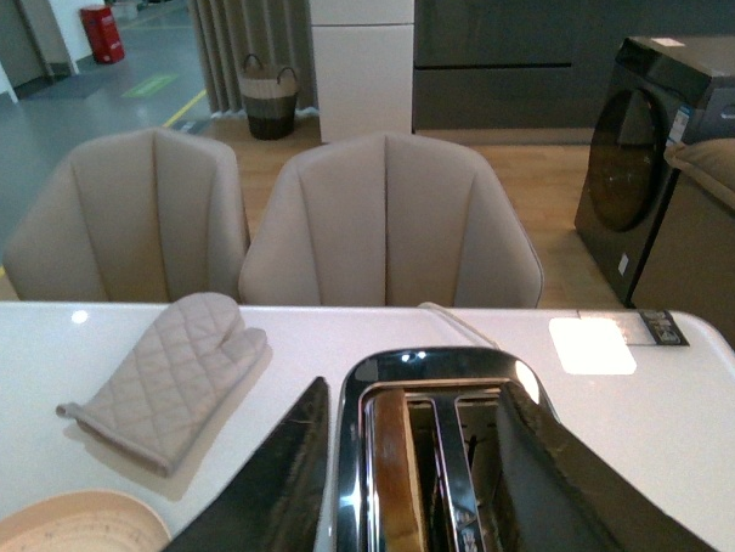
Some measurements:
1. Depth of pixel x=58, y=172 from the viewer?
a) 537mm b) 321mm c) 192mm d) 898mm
d)
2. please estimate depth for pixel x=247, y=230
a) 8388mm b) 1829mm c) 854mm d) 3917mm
c)
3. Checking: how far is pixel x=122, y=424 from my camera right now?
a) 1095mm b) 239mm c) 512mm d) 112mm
c)
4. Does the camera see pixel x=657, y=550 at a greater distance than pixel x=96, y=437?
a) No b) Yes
a)
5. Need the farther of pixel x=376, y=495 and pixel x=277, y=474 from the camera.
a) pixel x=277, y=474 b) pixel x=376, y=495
b)
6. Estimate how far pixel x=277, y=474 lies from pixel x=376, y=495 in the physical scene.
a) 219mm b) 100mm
a)
